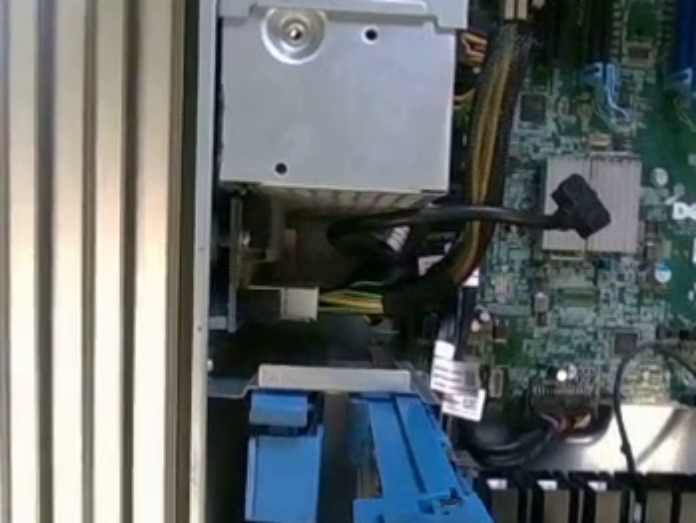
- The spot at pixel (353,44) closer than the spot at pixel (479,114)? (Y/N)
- Y.
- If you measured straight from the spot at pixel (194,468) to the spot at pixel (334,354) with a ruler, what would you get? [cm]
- Around 6.4 cm.
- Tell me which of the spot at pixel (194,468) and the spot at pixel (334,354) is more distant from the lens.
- The spot at pixel (334,354).
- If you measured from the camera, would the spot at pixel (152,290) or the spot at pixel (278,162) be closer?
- The spot at pixel (278,162).
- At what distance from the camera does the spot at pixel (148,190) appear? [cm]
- Around 38.5 cm.
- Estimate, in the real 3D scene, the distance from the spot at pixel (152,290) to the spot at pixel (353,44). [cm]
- Around 20.6 cm.
